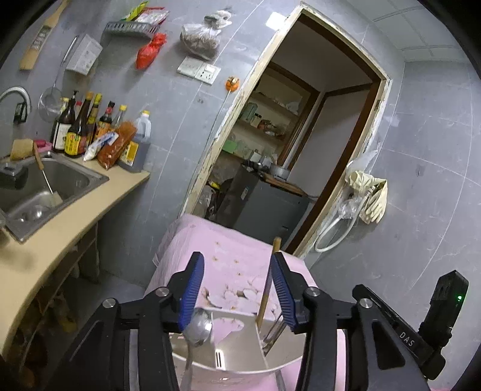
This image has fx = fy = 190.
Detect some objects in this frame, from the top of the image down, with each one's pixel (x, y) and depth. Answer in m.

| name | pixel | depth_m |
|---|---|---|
| brown food bag | [108, 155] | 0.553 |
| gray refrigerator | [252, 207] | 1.274 |
| white rubber glove | [374, 209] | 0.706 |

